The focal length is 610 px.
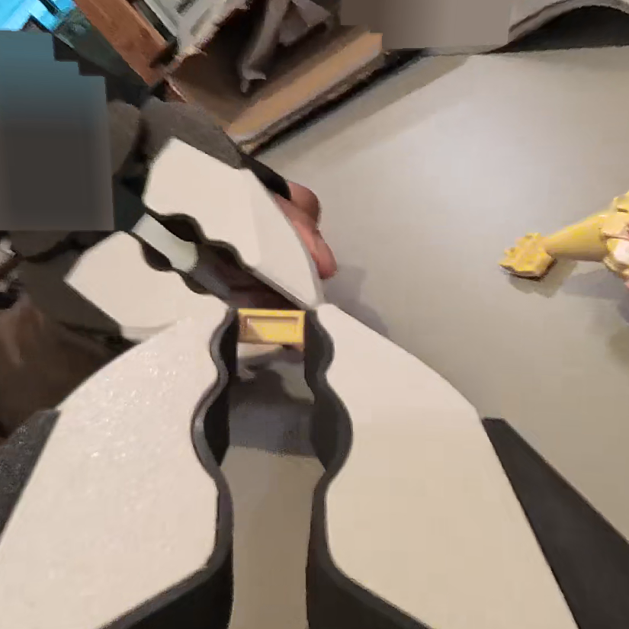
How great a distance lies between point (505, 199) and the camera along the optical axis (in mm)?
264

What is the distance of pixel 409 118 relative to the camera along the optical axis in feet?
1.22

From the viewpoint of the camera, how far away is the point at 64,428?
0.09 meters

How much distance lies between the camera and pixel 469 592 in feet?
0.23

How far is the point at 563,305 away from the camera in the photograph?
0.682ft

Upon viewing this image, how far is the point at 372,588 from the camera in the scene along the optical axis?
6.8 centimetres

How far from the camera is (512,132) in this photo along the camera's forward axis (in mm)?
294

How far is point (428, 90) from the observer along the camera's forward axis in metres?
0.38
